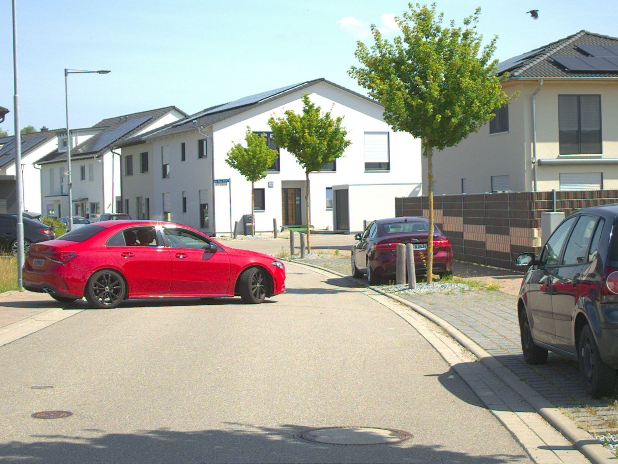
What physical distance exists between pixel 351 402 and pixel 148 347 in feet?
15.1

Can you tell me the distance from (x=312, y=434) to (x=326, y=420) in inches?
22.9

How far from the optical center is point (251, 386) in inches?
449

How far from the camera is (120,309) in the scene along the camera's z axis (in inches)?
818

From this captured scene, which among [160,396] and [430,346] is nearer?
[160,396]

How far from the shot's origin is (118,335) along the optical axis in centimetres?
1628

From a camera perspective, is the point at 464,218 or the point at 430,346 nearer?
the point at 430,346

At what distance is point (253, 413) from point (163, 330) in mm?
7308

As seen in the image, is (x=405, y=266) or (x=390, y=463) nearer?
(x=390, y=463)

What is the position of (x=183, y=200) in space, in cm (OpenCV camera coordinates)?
(-746, -185, 7882)

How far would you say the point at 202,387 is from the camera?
11.4 m

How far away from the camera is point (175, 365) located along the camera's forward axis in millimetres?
13034

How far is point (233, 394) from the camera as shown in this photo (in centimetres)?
1085

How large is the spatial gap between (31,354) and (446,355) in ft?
14.4

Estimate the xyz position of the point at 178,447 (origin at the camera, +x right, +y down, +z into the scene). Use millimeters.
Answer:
(-823, 1351, 8360)

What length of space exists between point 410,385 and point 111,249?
34.0ft

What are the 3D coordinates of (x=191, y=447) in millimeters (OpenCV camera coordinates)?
(-745, 1353, 8397)

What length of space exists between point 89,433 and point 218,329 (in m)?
8.13

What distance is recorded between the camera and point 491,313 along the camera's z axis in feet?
63.3

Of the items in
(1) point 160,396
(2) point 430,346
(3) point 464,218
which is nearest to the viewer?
(1) point 160,396

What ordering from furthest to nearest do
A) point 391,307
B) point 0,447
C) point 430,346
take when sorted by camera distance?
point 391,307
point 430,346
point 0,447

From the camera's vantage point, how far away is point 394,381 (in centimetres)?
1178

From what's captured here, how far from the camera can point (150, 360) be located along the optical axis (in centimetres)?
1343
